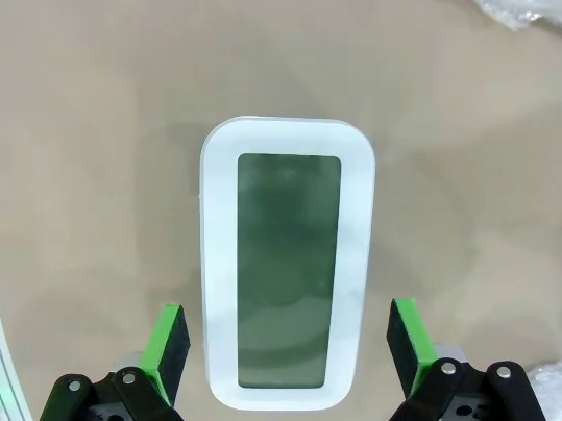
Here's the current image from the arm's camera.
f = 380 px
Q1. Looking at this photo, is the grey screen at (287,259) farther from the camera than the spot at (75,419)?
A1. yep

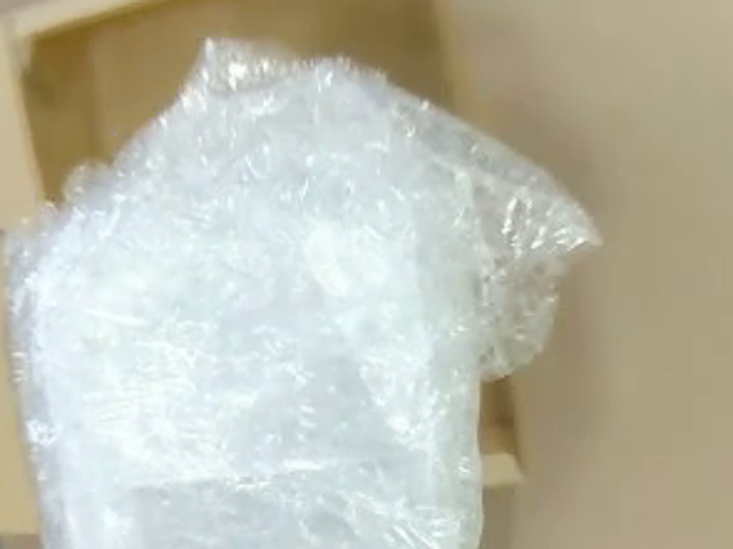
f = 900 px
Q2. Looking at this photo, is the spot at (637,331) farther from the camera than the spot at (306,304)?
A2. yep

